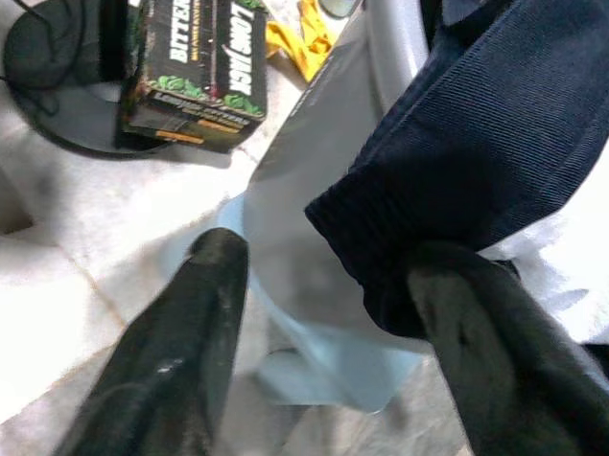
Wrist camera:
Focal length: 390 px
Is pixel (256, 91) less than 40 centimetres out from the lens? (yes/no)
No

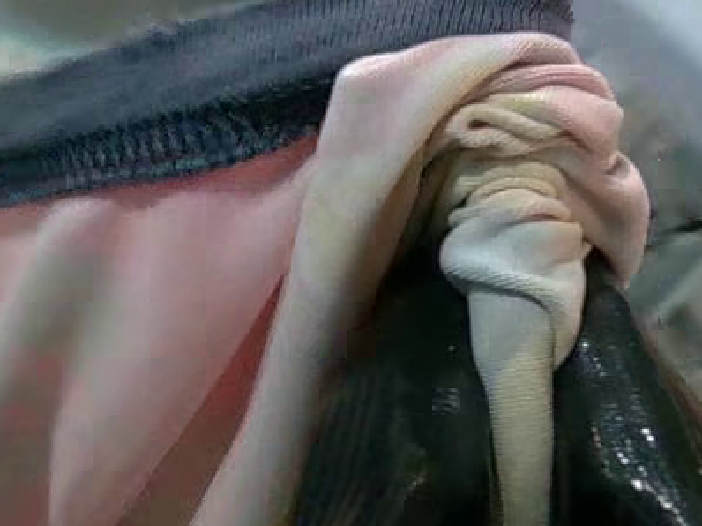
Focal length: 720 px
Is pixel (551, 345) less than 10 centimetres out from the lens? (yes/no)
Yes

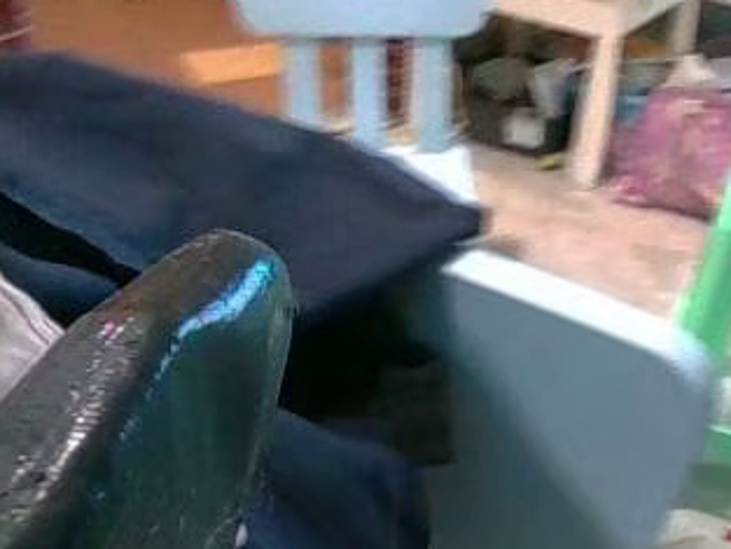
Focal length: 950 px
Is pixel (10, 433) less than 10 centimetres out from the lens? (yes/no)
Yes

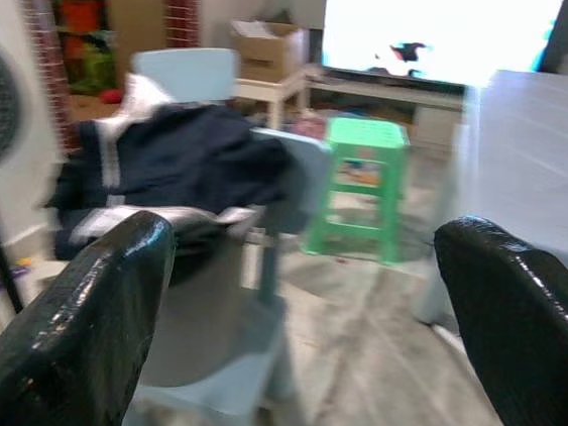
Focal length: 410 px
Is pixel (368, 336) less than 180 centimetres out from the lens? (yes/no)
Yes

